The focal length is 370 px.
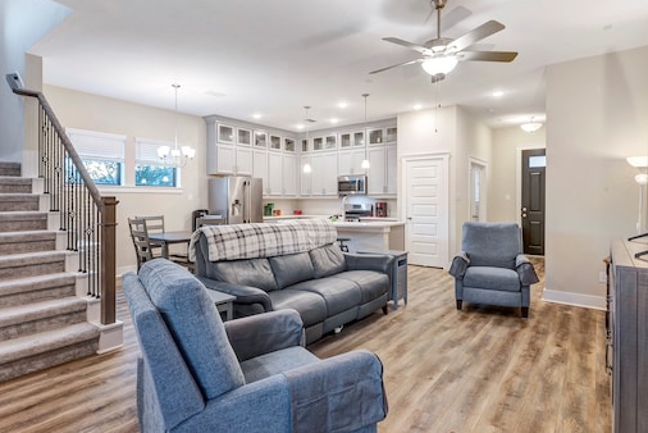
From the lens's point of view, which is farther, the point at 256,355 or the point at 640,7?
the point at 640,7

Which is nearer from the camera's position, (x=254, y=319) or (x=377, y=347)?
(x=254, y=319)

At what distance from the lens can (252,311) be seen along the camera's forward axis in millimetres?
2699

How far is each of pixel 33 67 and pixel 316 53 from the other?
323 centimetres

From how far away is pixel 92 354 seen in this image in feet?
9.77

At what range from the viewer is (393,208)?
7823 mm

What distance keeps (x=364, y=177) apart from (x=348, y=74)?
127 inches

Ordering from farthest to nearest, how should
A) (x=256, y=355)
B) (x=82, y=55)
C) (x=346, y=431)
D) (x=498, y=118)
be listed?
1. (x=498, y=118)
2. (x=82, y=55)
3. (x=256, y=355)
4. (x=346, y=431)

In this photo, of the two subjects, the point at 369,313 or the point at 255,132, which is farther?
the point at 255,132

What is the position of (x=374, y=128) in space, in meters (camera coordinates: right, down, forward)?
(1.06, -1.88, 7.77)

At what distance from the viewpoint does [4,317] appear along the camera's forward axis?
269cm

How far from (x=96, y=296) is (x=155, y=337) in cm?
248

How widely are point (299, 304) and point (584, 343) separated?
2.58m

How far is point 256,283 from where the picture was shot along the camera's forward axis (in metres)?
3.20

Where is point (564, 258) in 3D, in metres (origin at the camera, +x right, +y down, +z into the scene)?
(2.92, 0.50, 4.66)

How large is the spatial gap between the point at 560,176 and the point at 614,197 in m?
0.57

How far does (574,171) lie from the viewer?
14.9ft

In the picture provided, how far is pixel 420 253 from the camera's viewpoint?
7.09 metres

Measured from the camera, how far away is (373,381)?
1556mm

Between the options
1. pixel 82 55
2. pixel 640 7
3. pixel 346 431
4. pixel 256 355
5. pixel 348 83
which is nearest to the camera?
pixel 346 431

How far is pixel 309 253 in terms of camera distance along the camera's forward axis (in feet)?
12.8

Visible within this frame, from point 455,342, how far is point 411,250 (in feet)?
12.6

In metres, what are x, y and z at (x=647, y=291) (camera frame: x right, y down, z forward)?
(1.23, 0.28, 1.48)
